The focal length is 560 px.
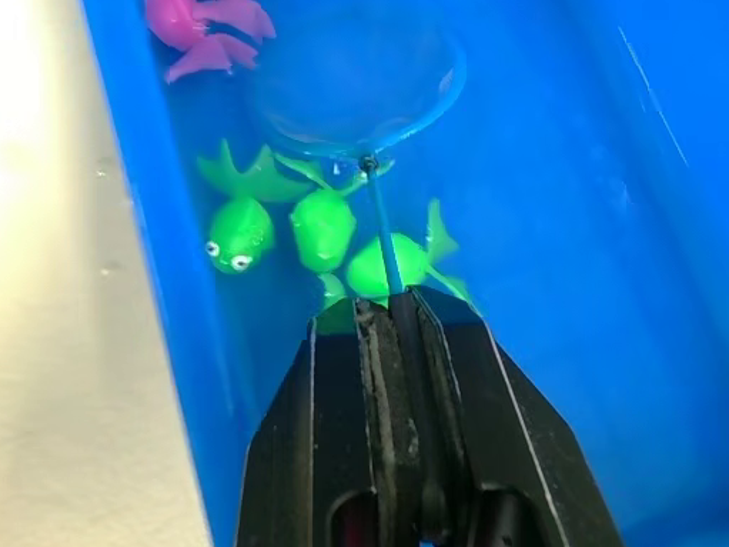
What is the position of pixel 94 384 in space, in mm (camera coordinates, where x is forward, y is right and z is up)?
(163, -79, -33)

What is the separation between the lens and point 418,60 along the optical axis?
16.8 centimetres

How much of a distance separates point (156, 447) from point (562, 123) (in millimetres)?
169

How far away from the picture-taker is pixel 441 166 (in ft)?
0.605

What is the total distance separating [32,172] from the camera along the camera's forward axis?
0.175 metres

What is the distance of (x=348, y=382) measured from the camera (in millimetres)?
67

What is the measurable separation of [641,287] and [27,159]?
203mm

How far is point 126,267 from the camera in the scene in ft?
0.567

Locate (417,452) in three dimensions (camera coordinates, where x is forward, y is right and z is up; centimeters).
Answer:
(6.4, 0.6, -2.0)

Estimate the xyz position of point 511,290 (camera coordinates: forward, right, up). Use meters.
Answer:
(0.178, 0.046, -0.005)

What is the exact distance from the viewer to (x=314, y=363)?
69mm

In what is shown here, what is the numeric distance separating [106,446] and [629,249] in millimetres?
176

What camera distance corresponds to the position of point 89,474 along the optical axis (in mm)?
157

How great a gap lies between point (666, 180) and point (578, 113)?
3.8 centimetres

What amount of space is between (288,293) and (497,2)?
13.2 centimetres

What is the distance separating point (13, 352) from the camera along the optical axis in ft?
0.527

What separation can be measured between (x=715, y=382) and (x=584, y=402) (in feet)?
0.153

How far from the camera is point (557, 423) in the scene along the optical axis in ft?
0.209
